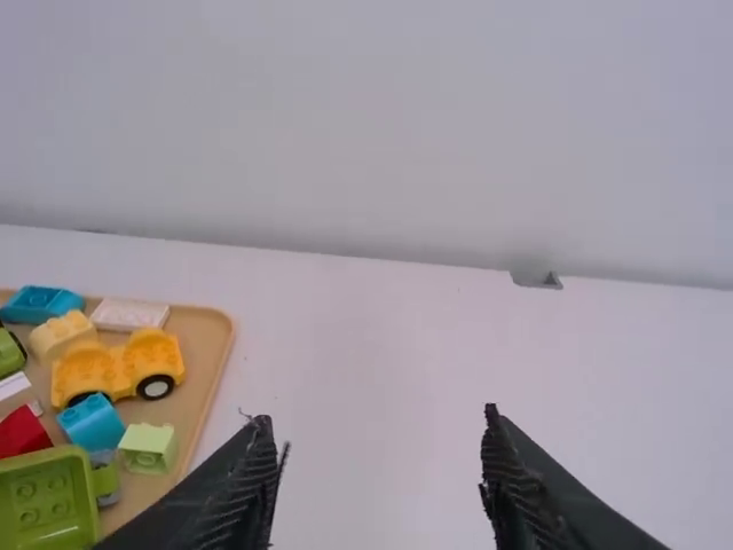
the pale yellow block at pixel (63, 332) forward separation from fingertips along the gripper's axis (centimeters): 25.7
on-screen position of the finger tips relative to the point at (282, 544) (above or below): above
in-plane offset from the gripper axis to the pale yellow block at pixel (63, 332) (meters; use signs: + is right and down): -0.274, 0.140
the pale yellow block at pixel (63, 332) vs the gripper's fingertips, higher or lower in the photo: higher
